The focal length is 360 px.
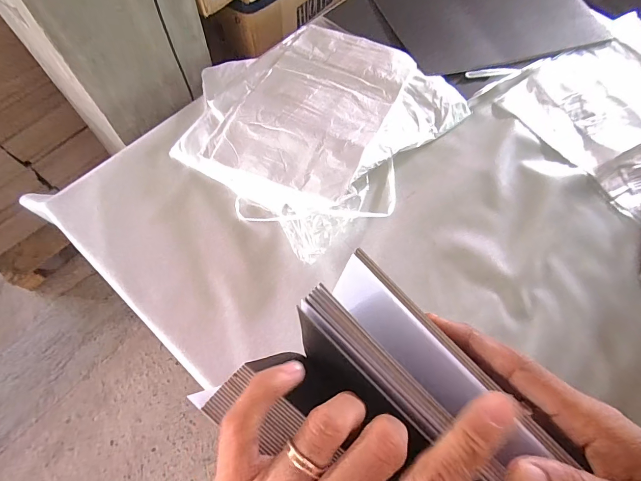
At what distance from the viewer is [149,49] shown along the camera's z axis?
66.4 centimetres

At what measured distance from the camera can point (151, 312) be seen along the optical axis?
535mm

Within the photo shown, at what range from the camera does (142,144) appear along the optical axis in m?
0.647

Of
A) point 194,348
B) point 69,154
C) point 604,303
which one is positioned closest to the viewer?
point 194,348

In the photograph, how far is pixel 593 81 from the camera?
0.763m

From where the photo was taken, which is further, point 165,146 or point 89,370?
point 89,370

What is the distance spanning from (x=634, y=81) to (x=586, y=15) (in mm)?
196

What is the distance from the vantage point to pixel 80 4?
21.44 inches

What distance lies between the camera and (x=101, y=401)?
1175 millimetres

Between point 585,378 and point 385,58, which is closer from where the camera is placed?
point 585,378

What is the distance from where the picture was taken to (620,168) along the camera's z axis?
682mm

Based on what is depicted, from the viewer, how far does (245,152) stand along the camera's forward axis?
0.612 meters

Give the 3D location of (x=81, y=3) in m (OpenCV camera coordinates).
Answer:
(-0.365, -0.361, 0.545)

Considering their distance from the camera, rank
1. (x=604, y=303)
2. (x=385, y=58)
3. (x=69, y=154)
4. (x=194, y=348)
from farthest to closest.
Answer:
(x=69, y=154)
(x=385, y=58)
(x=604, y=303)
(x=194, y=348)

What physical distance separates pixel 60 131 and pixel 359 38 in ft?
3.149

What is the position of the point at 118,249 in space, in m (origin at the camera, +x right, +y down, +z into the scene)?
(-0.319, 0.015, 0.564)

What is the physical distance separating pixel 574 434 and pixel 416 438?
0.073m

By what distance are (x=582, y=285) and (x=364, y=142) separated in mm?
431

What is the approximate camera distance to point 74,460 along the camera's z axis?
3.667 feet

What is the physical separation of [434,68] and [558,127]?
0.310 m

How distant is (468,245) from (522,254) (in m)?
0.094

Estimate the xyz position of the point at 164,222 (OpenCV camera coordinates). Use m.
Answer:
(-0.257, -0.030, 0.589)

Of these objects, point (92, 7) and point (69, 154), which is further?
point (69, 154)
